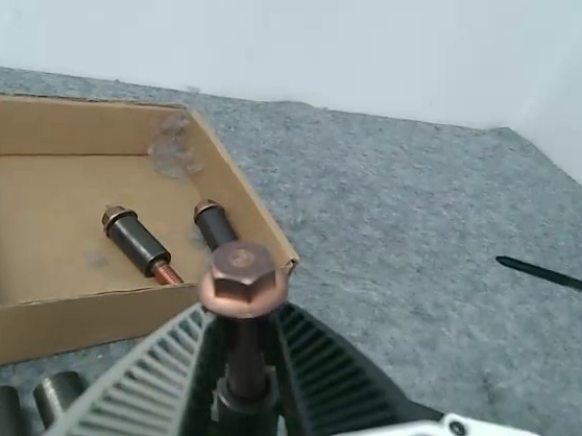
Farther one, the spot at column 166, row 219 or the copper bolt located at column 243, row 279?
Answer:
the spot at column 166, row 219
Farther one, the spot at column 180, row 323 or the spot at column 113, row 398?
Answer:
the spot at column 180, row 323
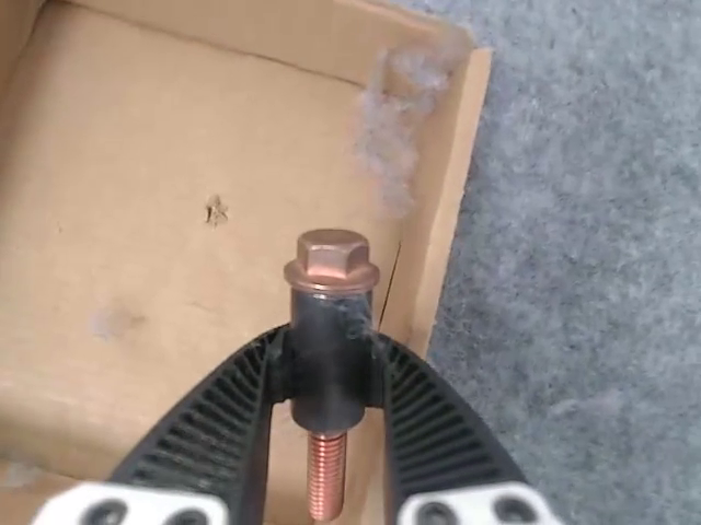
Farther one, the sleeve located at column 326, row 328 or the box located at column 119, row 165?
Answer:
the box
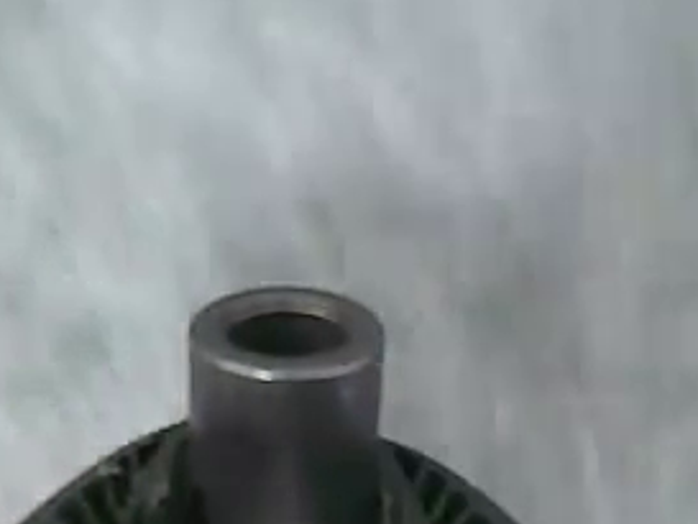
Farther one, the spot at column 315, row 458 or the spot at column 54, row 37?
Answer:
the spot at column 54, row 37
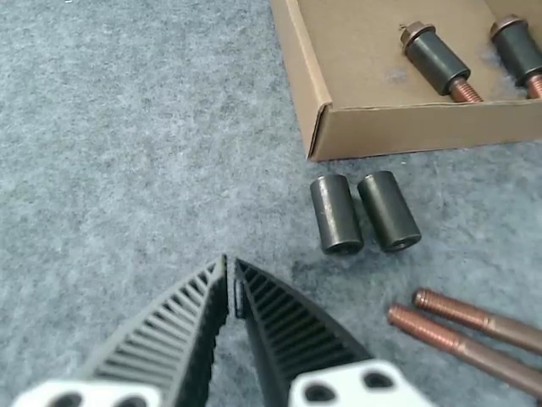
Farther one, the spot at column 523, row 326 or the box wall located at column 423, row 129?
Answer:
the box wall located at column 423, row 129
